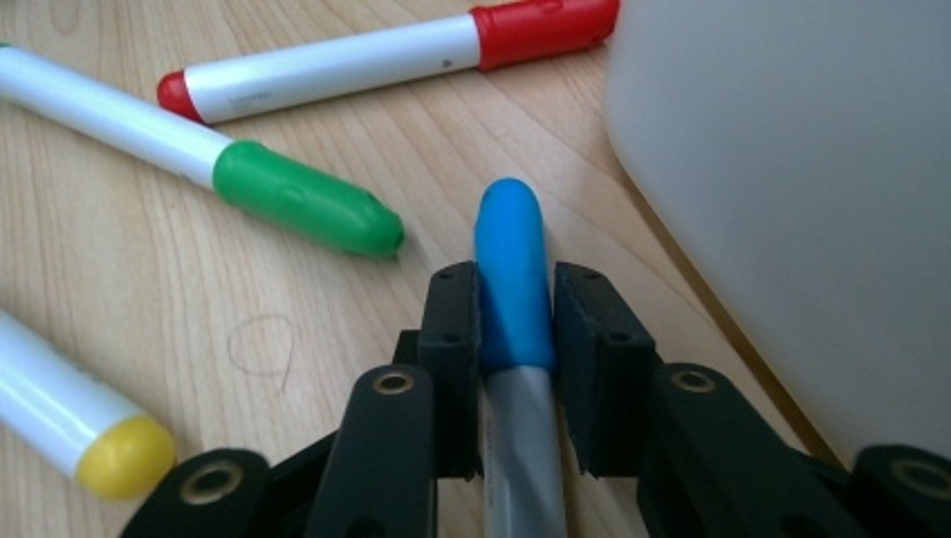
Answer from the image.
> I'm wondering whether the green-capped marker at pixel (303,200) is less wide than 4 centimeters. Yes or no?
yes
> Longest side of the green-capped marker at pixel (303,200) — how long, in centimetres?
4.8 centimeters
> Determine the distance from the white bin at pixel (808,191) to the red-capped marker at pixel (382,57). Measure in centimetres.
10.9 centimeters
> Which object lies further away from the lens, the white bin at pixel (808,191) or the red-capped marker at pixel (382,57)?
the red-capped marker
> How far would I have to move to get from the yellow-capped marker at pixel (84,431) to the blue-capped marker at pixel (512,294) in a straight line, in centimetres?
8.2 centimeters
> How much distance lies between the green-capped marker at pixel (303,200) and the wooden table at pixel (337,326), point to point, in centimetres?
3.0 centimeters
